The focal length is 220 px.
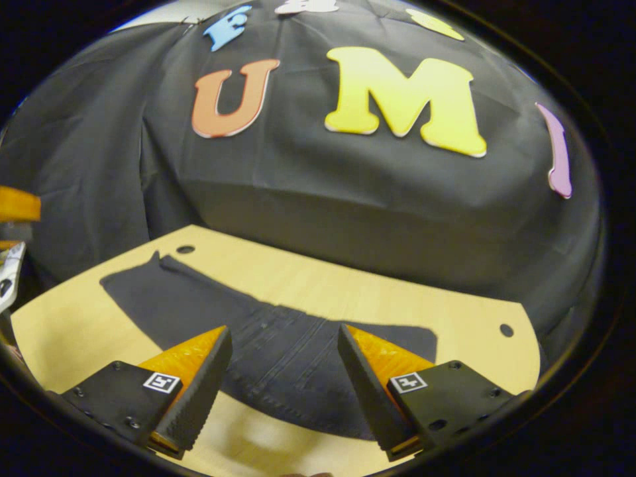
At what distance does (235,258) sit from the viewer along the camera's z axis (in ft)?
1.55

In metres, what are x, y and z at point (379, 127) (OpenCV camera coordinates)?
(0.142, -0.269, 0.391)

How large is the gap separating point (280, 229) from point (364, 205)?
231mm

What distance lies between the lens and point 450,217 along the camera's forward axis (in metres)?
0.41

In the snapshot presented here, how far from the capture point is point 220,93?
18.08 inches

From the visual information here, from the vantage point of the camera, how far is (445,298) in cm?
43.9

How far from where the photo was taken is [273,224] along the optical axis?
1.802 ft

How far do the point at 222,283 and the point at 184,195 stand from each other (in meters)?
0.44

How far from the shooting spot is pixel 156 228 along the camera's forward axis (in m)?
0.71

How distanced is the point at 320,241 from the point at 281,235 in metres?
0.11

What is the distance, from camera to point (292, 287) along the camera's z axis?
40.5 centimetres

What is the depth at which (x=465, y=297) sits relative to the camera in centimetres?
44.7

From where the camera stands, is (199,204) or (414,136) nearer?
(414,136)

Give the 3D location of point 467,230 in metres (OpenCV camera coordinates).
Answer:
(0.354, -0.024, 0.411)

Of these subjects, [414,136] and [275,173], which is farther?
[275,173]

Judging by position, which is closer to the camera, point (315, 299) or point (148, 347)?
point (148, 347)

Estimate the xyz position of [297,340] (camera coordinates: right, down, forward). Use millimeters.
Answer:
(-24, 163, 268)

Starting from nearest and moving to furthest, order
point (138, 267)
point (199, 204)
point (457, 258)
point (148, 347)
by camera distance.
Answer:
point (148, 347) < point (138, 267) < point (457, 258) < point (199, 204)

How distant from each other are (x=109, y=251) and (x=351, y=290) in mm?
917

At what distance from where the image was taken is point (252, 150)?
1.572 ft

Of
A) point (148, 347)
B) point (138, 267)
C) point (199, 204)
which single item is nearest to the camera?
point (148, 347)

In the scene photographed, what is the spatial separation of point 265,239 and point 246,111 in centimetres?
42.0

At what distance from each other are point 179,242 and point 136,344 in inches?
15.12
